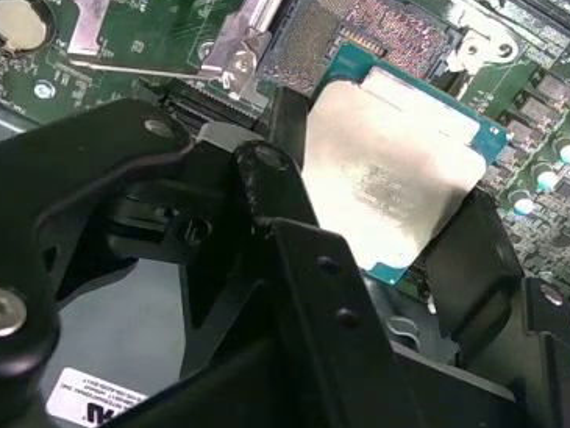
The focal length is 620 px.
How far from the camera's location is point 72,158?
0.09 m

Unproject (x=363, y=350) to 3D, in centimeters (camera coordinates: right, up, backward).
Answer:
(0.9, -1.6, -7.4)

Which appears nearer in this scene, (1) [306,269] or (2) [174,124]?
(1) [306,269]

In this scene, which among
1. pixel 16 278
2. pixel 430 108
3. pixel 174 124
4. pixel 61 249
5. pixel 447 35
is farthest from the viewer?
pixel 447 35

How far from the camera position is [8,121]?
0.26m

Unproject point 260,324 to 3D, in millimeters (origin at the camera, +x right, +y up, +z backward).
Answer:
(-3, -16, -89)

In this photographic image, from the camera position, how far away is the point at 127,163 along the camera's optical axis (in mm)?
94

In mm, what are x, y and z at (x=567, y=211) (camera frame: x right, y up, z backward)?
(122, 1, -258)

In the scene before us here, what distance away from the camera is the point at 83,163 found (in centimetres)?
8.9

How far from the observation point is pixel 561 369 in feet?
0.30

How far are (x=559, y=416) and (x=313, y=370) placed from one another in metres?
0.04

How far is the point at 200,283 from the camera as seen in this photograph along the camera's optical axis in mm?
109

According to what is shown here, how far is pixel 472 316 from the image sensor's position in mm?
127

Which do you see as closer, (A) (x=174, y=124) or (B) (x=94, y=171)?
(B) (x=94, y=171)

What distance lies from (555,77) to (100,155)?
7.34 inches

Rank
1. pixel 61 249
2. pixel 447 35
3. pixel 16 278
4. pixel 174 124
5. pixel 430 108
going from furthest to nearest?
pixel 447 35, pixel 430 108, pixel 174 124, pixel 61 249, pixel 16 278

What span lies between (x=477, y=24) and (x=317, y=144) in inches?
4.42

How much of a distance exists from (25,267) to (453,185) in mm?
101

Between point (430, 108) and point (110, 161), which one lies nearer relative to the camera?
point (110, 161)

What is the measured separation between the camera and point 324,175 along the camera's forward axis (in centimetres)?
14.4

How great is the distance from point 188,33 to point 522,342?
6.94 inches

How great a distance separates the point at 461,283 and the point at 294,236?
0.06 meters

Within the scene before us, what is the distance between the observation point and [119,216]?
103 mm
